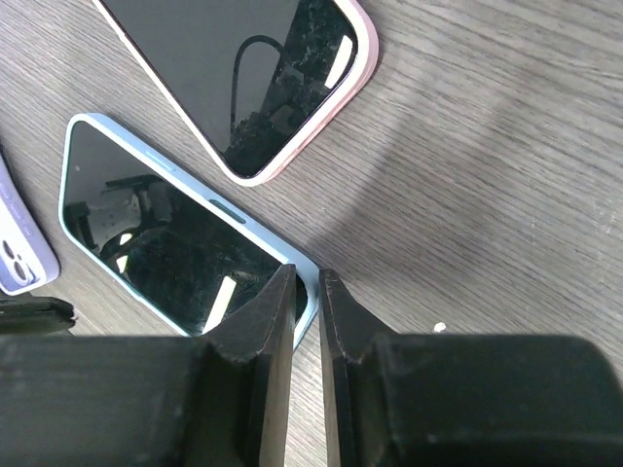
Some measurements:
If I add a logo on one half, which half keeps it off the part of the light-blue phone case at (171, 172), right or left?
(A) right
(B) left
A
If the image centre were the origin and the x-axis pointed left, would the light-blue phone case at (171, 172)'s x value be positive or negative?
(A) negative
(B) positive
B
Which border of the frame, left or right, lies nearest the lavender phone case at (29, 263)?
(A) right
(B) left
B
